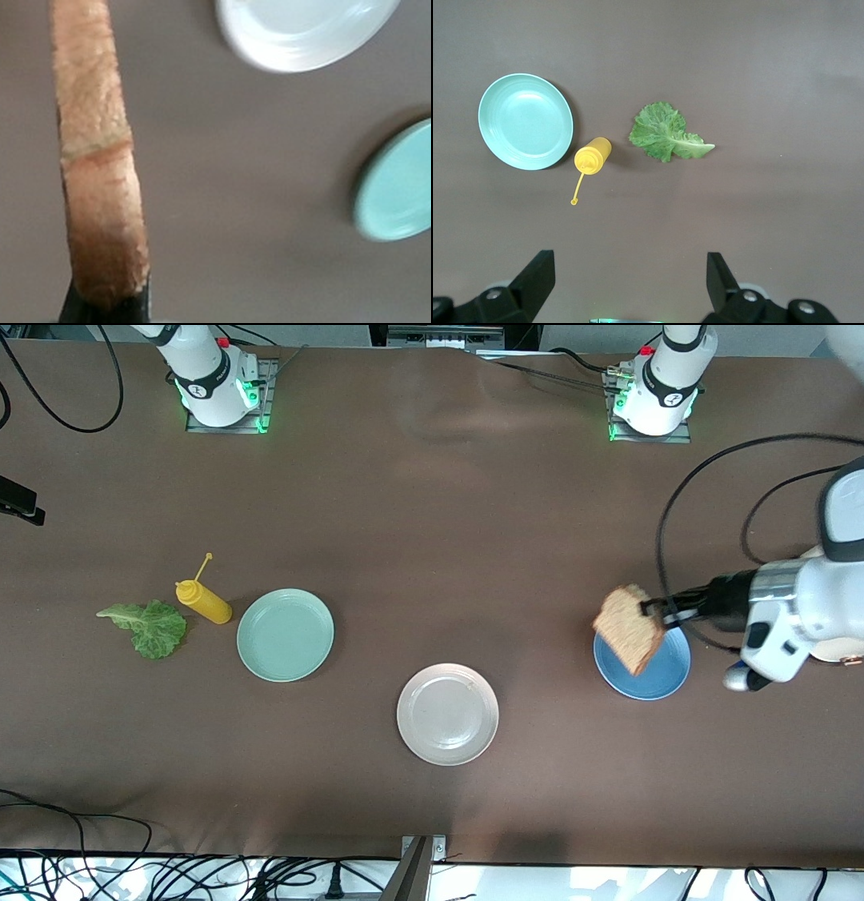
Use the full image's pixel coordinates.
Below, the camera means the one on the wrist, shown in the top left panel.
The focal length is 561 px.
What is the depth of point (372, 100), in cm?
64.4
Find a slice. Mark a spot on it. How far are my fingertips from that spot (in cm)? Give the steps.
Where the fingertips would meet: at (109, 298), depth ≈ 16.4 cm
Slice: at (95, 124), depth ≈ 13.1 cm
Ahead = object depth − fingertip depth = 13.1 − 16.4 = -3.3 cm
Right of the fingertips ≈ -0.1 cm
Down from the fingertips ≈ -5.3 cm
Distance = √(ahead² + right² + down²) = √((-3.3)² + (-0.1)² + (-5.3)²) = 6.2 cm
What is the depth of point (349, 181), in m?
0.704
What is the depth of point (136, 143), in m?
0.560
